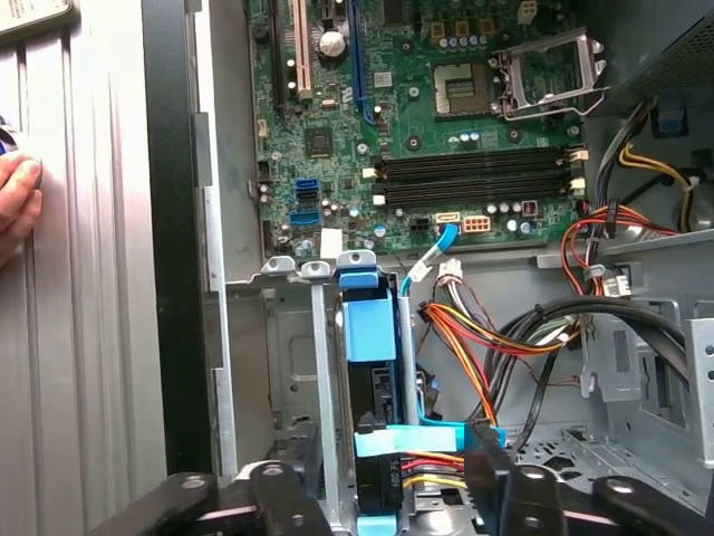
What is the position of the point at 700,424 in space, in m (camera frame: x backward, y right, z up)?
(-0.180, 0.141, -0.062)

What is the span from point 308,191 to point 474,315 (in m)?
0.150

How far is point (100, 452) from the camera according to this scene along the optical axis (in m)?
0.356

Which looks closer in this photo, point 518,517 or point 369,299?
point 518,517

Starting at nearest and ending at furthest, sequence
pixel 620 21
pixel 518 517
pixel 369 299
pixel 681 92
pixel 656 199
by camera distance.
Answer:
pixel 518 517 → pixel 369 299 → pixel 620 21 → pixel 681 92 → pixel 656 199

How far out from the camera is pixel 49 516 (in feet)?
1.167

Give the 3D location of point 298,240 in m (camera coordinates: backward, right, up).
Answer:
(-0.337, -0.044, 0.025)

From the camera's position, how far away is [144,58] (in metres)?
0.184

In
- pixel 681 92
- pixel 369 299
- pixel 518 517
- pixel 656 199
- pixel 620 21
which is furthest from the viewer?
pixel 656 199

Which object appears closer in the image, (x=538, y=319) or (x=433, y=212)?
(x=538, y=319)

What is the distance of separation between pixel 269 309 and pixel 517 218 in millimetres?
203

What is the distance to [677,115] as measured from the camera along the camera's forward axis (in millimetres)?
335

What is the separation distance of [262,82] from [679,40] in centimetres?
27.2

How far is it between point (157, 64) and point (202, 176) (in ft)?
0.166

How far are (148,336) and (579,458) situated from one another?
335 mm

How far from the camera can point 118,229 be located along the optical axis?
14.32 inches

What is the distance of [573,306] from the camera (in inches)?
10.72

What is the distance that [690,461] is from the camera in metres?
0.239

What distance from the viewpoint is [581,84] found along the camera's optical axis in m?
0.310

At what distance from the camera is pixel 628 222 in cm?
28.5

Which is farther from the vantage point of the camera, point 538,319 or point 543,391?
point 543,391

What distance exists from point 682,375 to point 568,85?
220 millimetres

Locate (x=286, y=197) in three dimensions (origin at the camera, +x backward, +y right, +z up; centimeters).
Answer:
(-33.8, -5.4, 5.9)
